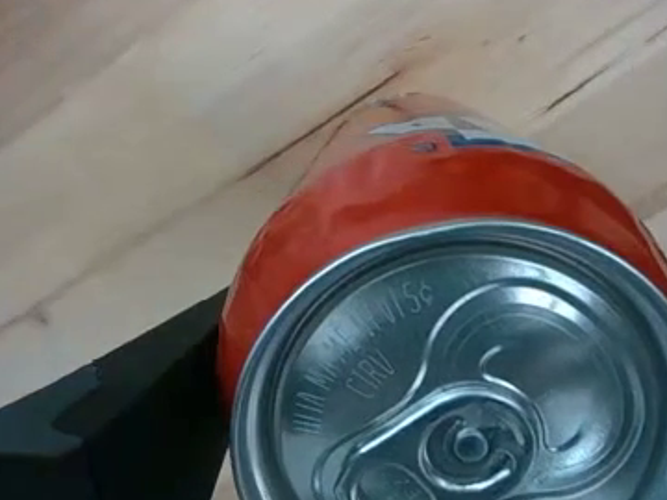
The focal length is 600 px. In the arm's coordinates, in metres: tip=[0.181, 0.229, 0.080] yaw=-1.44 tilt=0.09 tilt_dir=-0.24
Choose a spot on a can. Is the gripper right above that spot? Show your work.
Can: pixel (464, 376)
Going straight down, the gripper lands at: (452, 323)
Gap right in the image ~ -0.004 m
Gap up in the image ~ 0.010 m (measured in the arm's xy plane; from this camera angle, the point appears below the landing spot)
Image right, in the arm's axes = (cos(yaw), sin(yaw)) = (cos(-1.44), sin(-1.44)) = (0.130, -0.991)
Image up, in the arm's axes = (-sin(yaw), cos(yaw)) = (0.991, 0.130)
Move = gap right * image right + gap up * image up = -0.004 * (0.130, -0.991) + 0.010 * (0.991, 0.130) = (0.009, 0.005) m
Goal = tip + move = (0.181, 0.229) + (0.009, 0.005) = (0.190, 0.234) m
Distance to move = sqrt(0.009**2 + 0.005**2) = 0.010 m
Lined up (within 0.02 m)? 0.010 < 0.02, so yes
